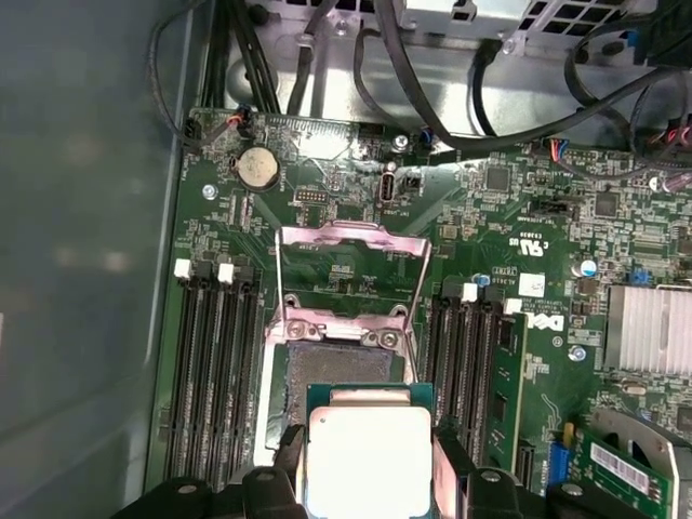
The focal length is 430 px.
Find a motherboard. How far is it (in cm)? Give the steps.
Position in the image: (491, 273)
Opposite edges: (165, 301), (684, 306)
Apparent size = √((684 − 165)² + (306 − 301)²) = 519 px
True size ≈ 26.1 cm
Depth = focal length × true size / apparent size = 430 × 26.1 / 519 = 21.6 cm
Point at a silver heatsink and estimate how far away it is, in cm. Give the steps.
Position in the image: (650, 319)
Opposite edges: (647, 371), (654, 289)
Apparent size = √((654 − 647)² + (371 − 289)²) = 82 px
True size ≈ 4.1 cm
Depth = focal length × true size / apparent size = 430 × 4.1 / 82 = 21.5 cm
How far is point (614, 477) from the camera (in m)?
0.173
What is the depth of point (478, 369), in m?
0.214
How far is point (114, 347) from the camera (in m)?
0.174
